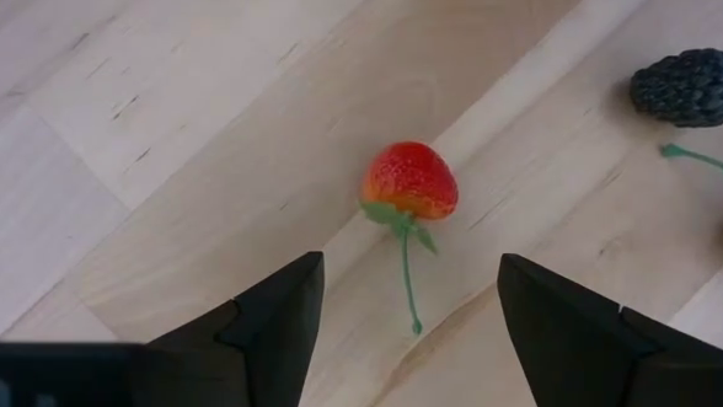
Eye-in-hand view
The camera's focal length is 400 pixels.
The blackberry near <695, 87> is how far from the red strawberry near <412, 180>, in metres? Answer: 0.086 metres
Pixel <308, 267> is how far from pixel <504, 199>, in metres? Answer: 0.066 metres
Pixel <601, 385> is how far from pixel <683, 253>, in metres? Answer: 0.093 metres
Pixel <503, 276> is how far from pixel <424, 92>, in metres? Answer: 0.060 metres
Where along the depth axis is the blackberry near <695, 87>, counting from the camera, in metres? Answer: 0.110 metres
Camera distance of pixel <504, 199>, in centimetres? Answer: 12.3 centimetres
